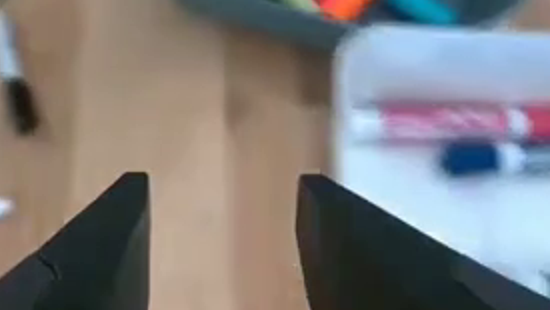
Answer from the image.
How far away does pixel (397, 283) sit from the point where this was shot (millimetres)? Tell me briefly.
From the viewpoint of this photo, pixel (397, 283) is 74 millimetres away.
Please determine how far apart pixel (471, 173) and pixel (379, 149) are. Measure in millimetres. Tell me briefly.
Measured in 3D, the distance from pixel (471, 173) to pixel (379, 149) is 47 millimetres.
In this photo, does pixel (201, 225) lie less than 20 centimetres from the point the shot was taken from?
No.
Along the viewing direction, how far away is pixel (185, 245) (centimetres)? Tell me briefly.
The distance from the camera to pixel (185, 245) is 35.0 centimetres.
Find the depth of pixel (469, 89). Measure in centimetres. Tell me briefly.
The range from the camera to pixel (469, 89) is 35.5 centimetres.
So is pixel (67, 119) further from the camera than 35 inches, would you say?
No.
